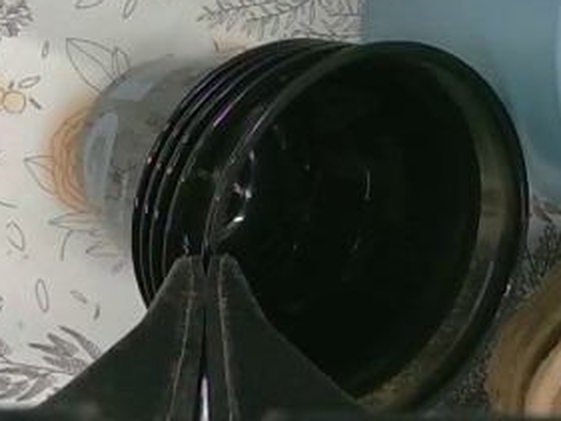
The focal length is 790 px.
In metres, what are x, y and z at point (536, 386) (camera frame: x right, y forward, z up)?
(0.080, 0.258, -0.055)

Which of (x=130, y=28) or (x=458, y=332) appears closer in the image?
(x=458, y=332)

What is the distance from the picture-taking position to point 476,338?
19.8 centimetres

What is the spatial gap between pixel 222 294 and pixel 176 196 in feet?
0.155

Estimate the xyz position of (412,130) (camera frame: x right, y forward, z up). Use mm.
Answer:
(33, 203, 21)

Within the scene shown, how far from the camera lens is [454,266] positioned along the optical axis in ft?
0.670

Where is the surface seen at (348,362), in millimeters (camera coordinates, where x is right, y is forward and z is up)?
(17, 202, -38)

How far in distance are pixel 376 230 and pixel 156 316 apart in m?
0.120

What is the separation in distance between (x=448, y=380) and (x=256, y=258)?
0.065 metres

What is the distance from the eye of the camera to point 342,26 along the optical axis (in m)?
0.287

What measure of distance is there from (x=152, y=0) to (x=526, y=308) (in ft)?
0.554

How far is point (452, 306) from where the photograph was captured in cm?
20.2

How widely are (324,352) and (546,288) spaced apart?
0.353 feet

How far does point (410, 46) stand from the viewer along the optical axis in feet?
0.552

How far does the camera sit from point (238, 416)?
76 millimetres

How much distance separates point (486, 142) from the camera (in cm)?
18.7

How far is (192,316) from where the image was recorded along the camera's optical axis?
0.110m

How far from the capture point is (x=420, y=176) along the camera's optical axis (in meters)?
0.208

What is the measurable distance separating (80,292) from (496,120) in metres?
0.175
